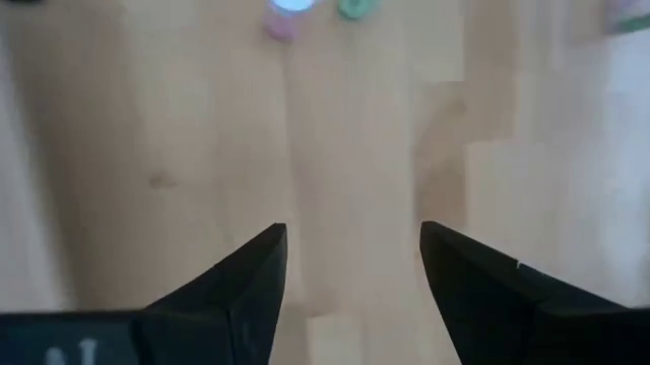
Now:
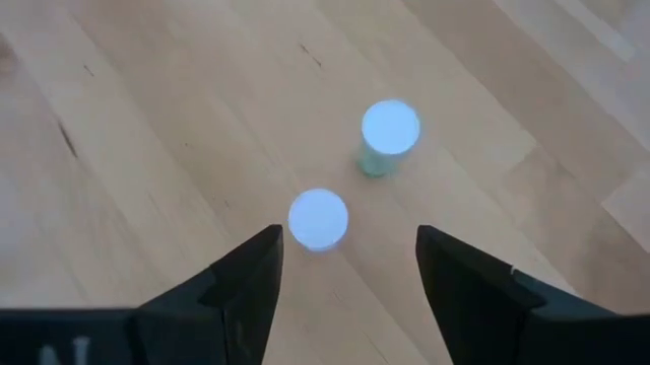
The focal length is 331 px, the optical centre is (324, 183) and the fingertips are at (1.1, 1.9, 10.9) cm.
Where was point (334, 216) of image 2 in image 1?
out of view
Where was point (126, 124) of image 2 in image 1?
out of view
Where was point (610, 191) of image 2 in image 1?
[476, 140]
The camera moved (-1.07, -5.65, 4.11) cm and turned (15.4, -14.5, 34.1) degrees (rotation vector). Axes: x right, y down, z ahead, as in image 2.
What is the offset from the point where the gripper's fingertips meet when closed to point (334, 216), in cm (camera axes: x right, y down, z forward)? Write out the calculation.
Same point in image 1: out of view, so can't triangulate
Depth by eye ≈ 14.6 cm
Right of the camera = (x - centre x) · depth / focal length = (334 - 324) · 14.6 / 331 = 0.4 cm
Down from the camera = (y - centre y) · depth / focal length = (216 - 183) · 14.6 / 331 = 1.5 cm
From the fingertips = (right, down, depth) - fingertips = (0.4, 1.5, 14.6) - (1.1, 1.9, 10.9) = (-0.7, -0.4, 3.7) cm
If I closed now, would that point be between the fingertips? no
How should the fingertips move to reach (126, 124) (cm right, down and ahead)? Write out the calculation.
Same point in image 1: out of view, so can't triangulate
Depth by eye ≈ 22.8 cm
Right of the camera ≈ -13.8 cm
Down from the camera ≈ -4.1 cm
From the fingertips = (right, down, depth) - fingertips = (-13.8, -4.1, 22.8) - (1.1, 1.9, 10.9) = (-14.9, -6.0, 11.9) cm
If I closed now, would that point be between the fingertips? no
